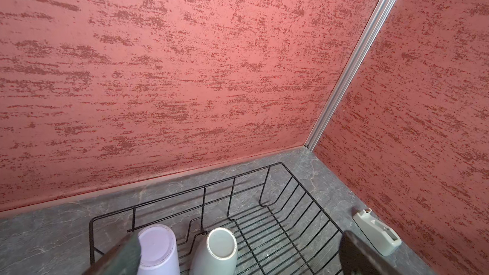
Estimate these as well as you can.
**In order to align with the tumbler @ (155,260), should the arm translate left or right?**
Left

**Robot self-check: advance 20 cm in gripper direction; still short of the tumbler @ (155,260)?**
No

